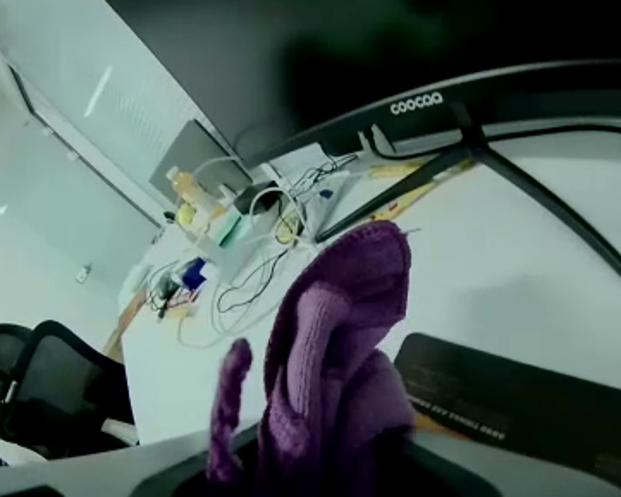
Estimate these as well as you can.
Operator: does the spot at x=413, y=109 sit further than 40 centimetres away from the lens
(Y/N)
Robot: N
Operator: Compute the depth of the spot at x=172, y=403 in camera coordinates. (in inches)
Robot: 12.2
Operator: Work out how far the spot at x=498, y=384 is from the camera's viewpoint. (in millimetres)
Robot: 121
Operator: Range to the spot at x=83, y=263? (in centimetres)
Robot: 212.1
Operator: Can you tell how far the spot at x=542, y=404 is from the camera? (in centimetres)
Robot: 9.7
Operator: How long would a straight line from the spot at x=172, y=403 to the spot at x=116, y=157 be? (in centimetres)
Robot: 153.8
